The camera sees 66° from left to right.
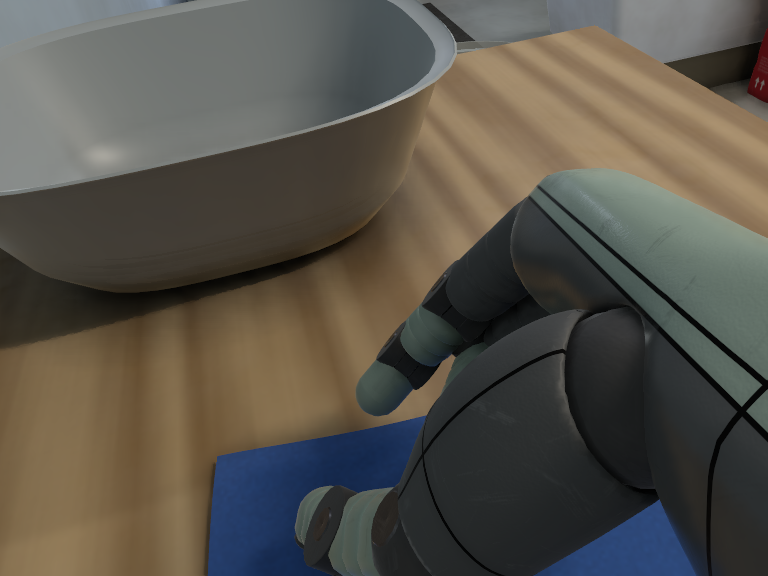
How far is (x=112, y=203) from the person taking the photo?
0.26 m

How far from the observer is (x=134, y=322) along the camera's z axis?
0.33 m

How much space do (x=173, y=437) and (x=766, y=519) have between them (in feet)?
0.81

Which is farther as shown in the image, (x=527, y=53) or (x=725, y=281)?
(x=527, y=53)

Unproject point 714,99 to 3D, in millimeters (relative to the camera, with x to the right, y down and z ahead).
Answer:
(249, -142, 444)

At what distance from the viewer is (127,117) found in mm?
438

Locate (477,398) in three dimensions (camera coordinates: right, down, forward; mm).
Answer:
(16, 19, 99)

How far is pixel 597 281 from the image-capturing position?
0.10 metres

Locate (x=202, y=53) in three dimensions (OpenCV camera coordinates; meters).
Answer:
(-0.134, -0.173, 0.436)

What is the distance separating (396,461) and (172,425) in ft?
0.35

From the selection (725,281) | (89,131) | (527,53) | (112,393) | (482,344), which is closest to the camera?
(725,281)

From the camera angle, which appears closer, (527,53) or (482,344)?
(482,344)

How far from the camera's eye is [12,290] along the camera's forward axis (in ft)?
1.18

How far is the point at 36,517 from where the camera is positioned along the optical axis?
0.24 meters

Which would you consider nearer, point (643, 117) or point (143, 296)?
point (143, 296)

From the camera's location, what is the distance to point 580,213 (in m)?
0.12

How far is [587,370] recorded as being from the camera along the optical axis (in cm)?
8.9

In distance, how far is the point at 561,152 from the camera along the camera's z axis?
410 millimetres

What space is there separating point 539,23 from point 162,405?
2.84 meters

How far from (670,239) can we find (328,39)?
394 millimetres

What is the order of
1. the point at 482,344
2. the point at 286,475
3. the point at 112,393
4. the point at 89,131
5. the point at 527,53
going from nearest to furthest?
the point at 482,344 < the point at 286,475 < the point at 112,393 < the point at 89,131 < the point at 527,53

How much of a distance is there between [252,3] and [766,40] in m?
2.03

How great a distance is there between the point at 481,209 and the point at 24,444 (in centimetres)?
27.5
